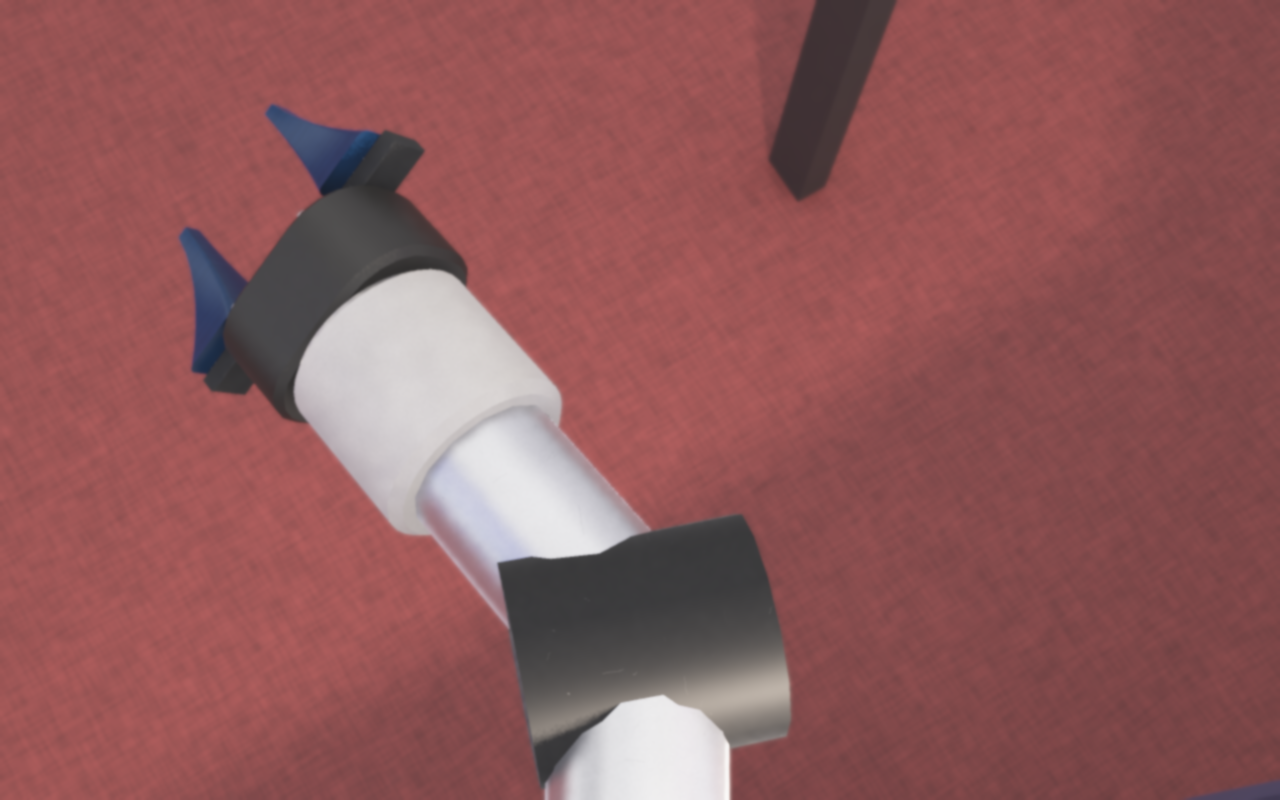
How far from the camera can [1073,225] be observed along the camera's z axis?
63.79 inches

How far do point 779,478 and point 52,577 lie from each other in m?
0.639

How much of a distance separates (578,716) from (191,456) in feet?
3.789

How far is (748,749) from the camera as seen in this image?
4.783 feet

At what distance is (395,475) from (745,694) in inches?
4.34

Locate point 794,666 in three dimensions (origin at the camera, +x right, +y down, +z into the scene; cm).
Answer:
(13.4, 23.1, 148.1)

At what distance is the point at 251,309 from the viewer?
48.6 cm

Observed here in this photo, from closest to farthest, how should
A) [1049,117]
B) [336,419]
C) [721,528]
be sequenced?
[721,528]
[336,419]
[1049,117]

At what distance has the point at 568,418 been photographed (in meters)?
1.536

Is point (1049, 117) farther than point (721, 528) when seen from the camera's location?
Yes

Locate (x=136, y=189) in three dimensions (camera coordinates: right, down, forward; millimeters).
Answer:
(-466, -195, 1577)

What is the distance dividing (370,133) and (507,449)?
4.18 inches

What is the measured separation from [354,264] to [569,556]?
105 millimetres

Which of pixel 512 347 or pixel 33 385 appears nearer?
pixel 512 347

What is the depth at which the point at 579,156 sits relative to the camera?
161.3 cm

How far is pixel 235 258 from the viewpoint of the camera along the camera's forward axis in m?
1.563

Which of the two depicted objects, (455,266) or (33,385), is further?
(33,385)

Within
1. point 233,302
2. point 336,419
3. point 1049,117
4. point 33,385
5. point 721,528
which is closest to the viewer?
point 721,528

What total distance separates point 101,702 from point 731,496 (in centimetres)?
56.8

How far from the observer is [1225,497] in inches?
60.97

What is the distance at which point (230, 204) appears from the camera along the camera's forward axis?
1578mm

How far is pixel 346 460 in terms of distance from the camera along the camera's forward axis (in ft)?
1.548

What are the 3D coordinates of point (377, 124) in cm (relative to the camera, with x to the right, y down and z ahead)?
(-24.8, -26.0, 161.1)
